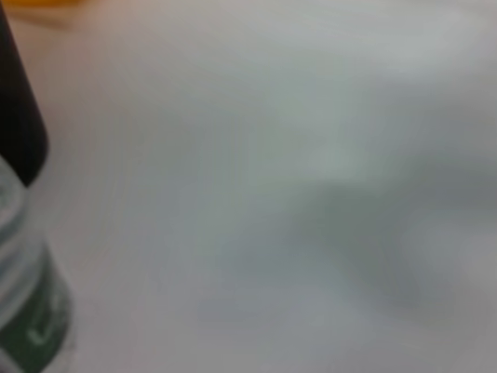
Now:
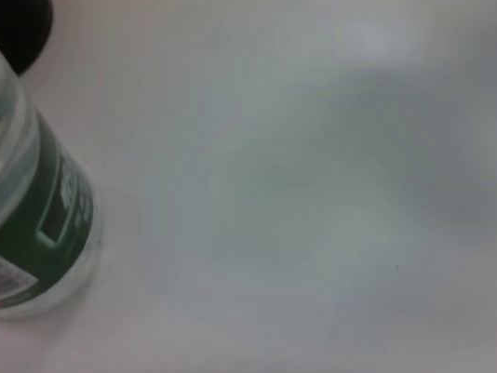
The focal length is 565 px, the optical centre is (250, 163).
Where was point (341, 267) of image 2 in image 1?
[284, 372]
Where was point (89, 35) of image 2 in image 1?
[78, 163]
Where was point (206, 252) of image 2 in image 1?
[166, 356]
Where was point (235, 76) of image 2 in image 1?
[201, 202]
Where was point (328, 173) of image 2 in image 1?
[275, 288]
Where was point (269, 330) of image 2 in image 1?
out of view
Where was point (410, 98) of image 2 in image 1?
[346, 226]
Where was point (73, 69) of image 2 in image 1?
[62, 191]
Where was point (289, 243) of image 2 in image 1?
[240, 349]
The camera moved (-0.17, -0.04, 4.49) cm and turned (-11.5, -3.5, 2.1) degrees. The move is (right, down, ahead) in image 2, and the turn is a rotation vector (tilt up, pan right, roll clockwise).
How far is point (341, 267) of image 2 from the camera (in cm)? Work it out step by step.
In image 1: (284, 372)
Lens distortion: small
With the camera's turn undone = (284, 372) rotated by (11.5, 3.5, -2.1) degrees = (322, 249)
Disparity in x = 322 - 341 = -19 px
Pixels from centre = 322 - 250 = 72 px
Depth = (focal length * move right - pixels from centre * move ahead) / disparity = (565 * (-0.17) - 72 * 4.49) / (-19) = (-96.05 - 323.28) / (-19) = -419.33 / (-19) = 22.1 cm
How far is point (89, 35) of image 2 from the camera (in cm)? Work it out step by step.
In image 1: (78, 163)
Lens distortion: small
With the camera's turn undone = (78, 163) rotated by (11.5, 3.5, -2.1) degrees = (110, 55)
Disparity in x = 110 - 89 = 21 px
Pixels from centre = 110 - 250 = -140 px
Depth = (focal length * move right - pixels from centre * move ahead) / disparity = (565 * (-0.17) - (-140) * 4.49) / 21 = (-96.05 - (-628.6)) / 21 = 532.55 / 21 = 25.4 cm
